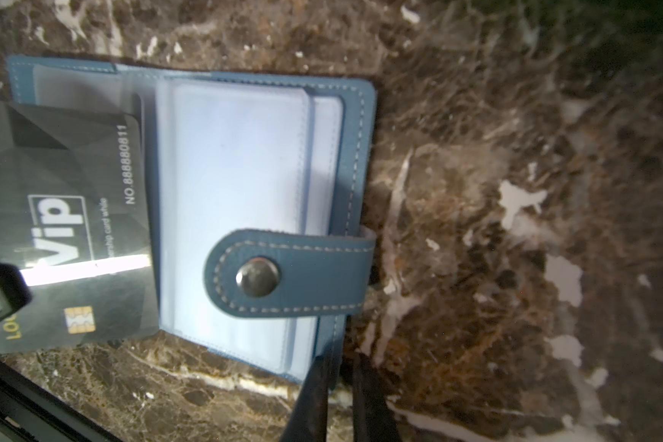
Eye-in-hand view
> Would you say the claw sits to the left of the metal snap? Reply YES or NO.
NO
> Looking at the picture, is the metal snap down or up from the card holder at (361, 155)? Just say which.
down
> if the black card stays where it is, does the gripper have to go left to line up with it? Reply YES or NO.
YES
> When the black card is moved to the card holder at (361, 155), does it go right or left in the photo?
right
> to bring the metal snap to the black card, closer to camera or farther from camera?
farther
